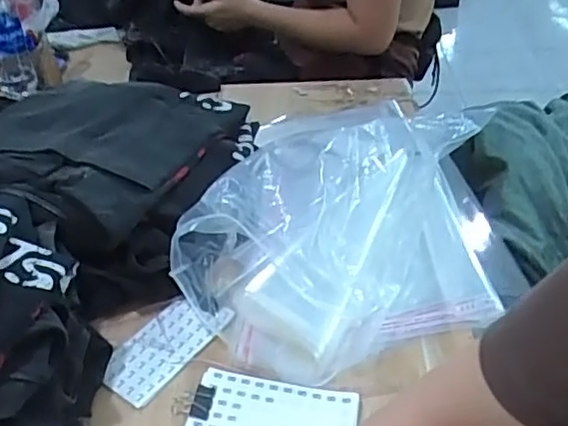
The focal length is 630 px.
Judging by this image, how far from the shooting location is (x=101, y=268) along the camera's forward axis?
2.082ft

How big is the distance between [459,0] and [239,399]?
2503mm

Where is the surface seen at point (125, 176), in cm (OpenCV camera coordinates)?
(-16.9, -3.9, 66.7)

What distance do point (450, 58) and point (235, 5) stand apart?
1.817 meters

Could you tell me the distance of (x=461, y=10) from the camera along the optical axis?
269.8 cm

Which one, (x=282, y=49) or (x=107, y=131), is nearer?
(x=107, y=131)

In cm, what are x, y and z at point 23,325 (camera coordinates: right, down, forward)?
(-20.6, 8.9, 49.2)

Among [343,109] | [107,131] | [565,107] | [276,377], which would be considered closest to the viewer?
[276,377]

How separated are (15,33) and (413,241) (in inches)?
27.78

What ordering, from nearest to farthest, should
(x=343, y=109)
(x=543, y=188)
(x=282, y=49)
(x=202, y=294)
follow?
(x=202, y=294), (x=343, y=109), (x=282, y=49), (x=543, y=188)

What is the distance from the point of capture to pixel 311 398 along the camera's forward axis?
1.824ft

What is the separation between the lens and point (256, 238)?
59.8 centimetres

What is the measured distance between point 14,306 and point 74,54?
847mm

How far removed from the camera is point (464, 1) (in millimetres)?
2708

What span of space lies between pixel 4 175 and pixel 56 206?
0.088m

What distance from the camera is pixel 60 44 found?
1242 mm

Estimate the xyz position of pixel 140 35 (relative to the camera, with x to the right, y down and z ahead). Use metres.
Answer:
(-0.288, -0.355, 1.260)

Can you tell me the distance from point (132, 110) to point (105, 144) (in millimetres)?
99

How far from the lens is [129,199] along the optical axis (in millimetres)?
643

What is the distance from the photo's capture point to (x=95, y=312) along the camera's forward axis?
2.104 feet

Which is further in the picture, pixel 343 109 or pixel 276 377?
pixel 343 109

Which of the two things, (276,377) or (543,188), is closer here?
(276,377)

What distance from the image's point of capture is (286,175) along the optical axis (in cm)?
70.4
